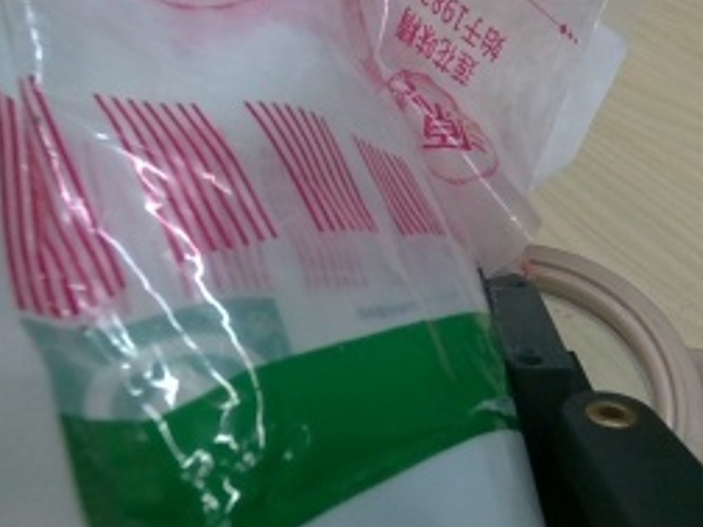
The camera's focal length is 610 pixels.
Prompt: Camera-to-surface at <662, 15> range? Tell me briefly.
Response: Around 35.8 cm.

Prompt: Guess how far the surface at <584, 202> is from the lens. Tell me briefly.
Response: Looks like 27.3 cm.

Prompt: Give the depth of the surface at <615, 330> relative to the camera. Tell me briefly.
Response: Estimated at 12.1 cm.

